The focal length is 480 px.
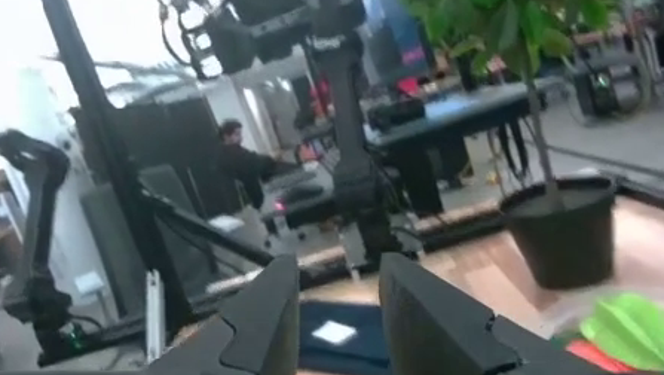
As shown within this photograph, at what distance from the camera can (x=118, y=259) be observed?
200.3cm

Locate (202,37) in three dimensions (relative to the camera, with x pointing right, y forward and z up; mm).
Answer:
(-131, 481, 151)

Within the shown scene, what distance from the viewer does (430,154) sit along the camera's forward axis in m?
1.195

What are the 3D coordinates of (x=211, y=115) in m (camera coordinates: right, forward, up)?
(-1.136, 4.473, 0.676)

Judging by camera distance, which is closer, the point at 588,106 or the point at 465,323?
the point at 465,323

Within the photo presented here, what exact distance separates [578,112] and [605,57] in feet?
2.036

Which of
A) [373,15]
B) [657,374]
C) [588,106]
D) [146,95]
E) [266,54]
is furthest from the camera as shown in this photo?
[588,106]

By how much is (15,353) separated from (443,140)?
3775 mm

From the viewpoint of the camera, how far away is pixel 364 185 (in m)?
0.744

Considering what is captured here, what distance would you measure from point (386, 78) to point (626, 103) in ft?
16.156

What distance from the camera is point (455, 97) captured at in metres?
1.463

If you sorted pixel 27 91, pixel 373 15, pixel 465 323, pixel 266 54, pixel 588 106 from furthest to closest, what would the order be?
pixel 588 106, pixel 27 91, pixel 373 15, pixel 266 54, pixel 465 323

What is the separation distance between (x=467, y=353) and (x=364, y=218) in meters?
0.715

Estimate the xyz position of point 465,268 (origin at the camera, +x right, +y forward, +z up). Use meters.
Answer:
(0.183, 0.684, -0.112)

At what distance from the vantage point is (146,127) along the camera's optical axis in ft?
13.783

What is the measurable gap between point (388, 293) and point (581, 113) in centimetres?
594.1

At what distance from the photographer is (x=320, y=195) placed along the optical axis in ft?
3.871

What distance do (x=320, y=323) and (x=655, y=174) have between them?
3.499 metres

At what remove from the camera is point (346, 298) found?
2.325ft

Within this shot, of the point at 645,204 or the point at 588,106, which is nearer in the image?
the point at 645,204

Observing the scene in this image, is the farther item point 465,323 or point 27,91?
point 27,91

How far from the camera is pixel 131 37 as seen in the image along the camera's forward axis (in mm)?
4014

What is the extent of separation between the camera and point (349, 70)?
769mm
